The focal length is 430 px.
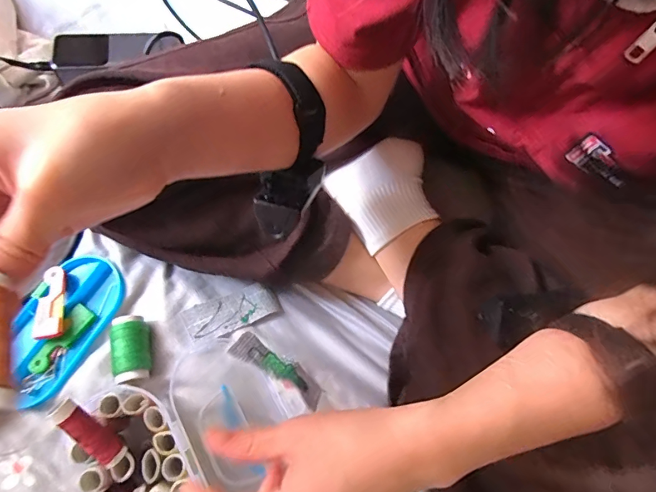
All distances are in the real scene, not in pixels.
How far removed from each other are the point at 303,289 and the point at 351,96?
0.612ft

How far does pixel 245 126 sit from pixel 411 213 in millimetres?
194

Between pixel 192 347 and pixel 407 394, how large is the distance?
0.624ft

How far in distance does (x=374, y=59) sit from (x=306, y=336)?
0.238m

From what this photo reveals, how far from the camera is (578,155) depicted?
0.900ft

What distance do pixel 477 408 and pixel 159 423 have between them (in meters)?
0.228

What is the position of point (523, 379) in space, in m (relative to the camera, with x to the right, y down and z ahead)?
(0.107, 0.073, 0.240)

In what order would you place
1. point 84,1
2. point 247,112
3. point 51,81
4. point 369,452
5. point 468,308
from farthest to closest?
1. point 84,1
2. point 51,81
3. point 468,308
4. point 247,112
5. point 369,452

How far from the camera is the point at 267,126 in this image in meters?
0.246

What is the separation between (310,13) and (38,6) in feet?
1.356

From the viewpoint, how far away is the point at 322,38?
29.5cm

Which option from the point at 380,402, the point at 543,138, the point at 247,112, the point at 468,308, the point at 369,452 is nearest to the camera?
the point at 369,452

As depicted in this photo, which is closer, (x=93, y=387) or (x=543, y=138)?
(x=543, y=138)

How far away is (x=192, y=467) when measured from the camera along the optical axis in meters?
0.295

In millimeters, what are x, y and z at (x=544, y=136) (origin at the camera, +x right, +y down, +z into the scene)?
(142, -72, 287)

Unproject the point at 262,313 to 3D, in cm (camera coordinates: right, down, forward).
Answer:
(-6.0, 6.1, 39.2)

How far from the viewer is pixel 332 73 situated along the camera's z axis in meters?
0.309

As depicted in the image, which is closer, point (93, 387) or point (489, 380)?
point (489, 380)

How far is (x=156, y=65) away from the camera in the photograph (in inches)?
14.35

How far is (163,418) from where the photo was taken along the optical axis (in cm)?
31.0

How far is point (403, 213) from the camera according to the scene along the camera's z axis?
382mm

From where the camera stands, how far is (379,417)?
0.225m

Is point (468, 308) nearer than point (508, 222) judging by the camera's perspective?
Yes
